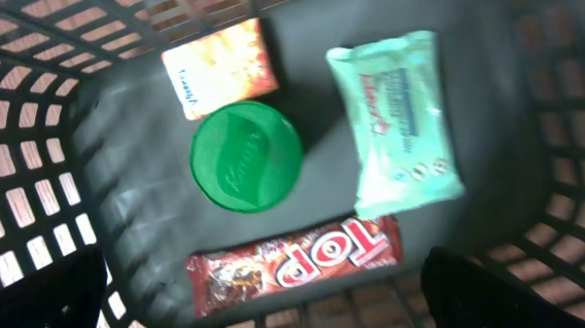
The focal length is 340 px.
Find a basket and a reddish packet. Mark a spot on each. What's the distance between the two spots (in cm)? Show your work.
Basket: pixel (56, 114), depth ~ 26.0 cm
Reddish packet: pixel (351, 247), depth ~ 26.4 cm
Difference in the image plane ~ 25.5 cm
Depth difference = 26.4 - 26.0 = 0.4 cm
Distance = sqrt(difference in the image plane**2 + depth difference**2) = sqrt(25.5**2 + 0.4**2) = 25.5 cm
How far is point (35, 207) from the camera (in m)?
0.231
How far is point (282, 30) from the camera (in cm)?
26.1
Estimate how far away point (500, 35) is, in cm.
25.1
